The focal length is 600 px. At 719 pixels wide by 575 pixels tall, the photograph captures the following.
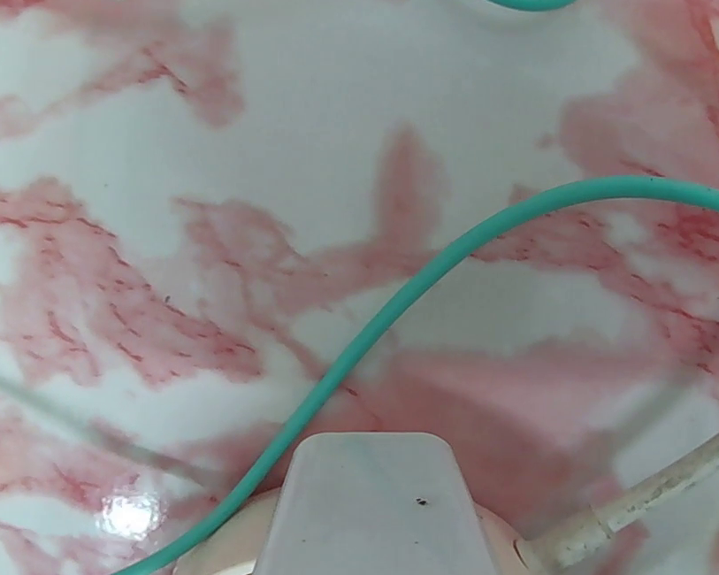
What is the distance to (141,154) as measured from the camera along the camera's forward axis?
0.12 metres

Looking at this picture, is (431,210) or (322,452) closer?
(322,452)

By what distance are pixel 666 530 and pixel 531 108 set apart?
110mm

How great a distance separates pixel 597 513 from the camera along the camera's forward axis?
129 mm

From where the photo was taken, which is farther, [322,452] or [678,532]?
[678,532]

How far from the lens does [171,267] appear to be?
0.12 meters

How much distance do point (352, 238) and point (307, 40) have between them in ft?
0.14

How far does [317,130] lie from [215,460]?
7.5cm

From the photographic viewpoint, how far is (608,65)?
11.2 centimetres

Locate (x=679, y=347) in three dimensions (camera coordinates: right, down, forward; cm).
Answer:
(7.3, 1.3, 12.2)

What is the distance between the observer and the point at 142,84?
114 mm

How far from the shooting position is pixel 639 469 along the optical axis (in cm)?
12.7

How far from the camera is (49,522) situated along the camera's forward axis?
0.13 metres

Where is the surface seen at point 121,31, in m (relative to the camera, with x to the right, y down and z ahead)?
(-0.051, -0.056, 0.112)

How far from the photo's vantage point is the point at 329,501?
0.07m

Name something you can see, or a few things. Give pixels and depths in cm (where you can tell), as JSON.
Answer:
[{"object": "teal cable", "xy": [393, 313]}, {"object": "plug", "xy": [374, 524], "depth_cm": 6.6}]

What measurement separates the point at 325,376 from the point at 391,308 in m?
0.02
